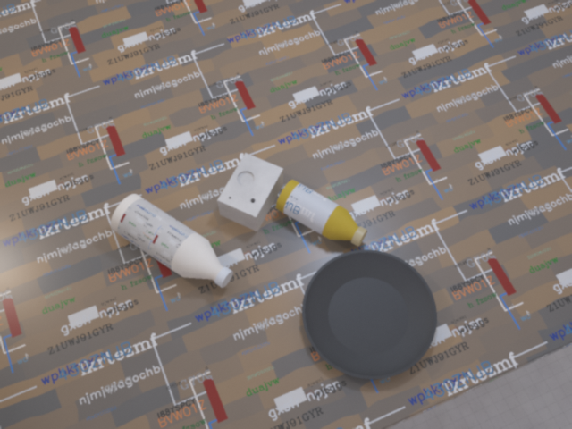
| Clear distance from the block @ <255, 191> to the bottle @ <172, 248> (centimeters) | 6.0 |
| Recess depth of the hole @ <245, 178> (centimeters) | 0.5 |
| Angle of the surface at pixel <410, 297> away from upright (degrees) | 69 |
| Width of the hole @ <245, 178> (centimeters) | 2.9 |
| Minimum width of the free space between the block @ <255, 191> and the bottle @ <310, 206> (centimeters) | 1.4 |
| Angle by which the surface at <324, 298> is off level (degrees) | 21 |
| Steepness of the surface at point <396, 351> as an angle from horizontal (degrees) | 20 |
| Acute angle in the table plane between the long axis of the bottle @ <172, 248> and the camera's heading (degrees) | 56 |
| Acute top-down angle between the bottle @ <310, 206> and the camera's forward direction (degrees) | 57 |
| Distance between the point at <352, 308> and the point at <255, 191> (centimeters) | 24.2 |
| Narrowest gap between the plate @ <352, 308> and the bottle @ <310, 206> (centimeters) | 0.6 |
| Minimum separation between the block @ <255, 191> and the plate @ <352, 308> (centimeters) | 12.3 |
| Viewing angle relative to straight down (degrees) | 26 |
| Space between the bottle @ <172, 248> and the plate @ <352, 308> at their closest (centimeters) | 11.6 |
